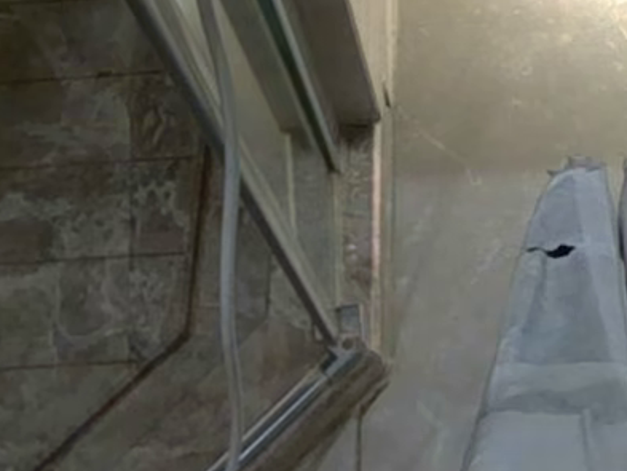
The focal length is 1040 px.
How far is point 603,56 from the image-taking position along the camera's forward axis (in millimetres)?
709

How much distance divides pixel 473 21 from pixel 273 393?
1.027 ft

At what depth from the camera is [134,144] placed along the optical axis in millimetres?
722

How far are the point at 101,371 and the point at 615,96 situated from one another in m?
0.38

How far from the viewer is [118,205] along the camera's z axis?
701mm

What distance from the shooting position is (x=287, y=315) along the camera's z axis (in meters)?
0.63

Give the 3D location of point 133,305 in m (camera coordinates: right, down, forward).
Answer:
(-0.108, 0.044, 0.666)

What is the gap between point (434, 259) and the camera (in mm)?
667

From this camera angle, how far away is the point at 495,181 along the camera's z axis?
68.4 centimetres

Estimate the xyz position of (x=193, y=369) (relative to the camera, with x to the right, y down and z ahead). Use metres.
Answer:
(-0.069, 0.081, 0.639)

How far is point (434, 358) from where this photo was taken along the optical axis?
0.64 metres

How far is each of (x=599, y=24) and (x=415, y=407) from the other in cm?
31.2

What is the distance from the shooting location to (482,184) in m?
0.69

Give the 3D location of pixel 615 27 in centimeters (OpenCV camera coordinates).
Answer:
(21.6, -15.0, 71.8)

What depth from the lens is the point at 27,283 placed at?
0.68 meters
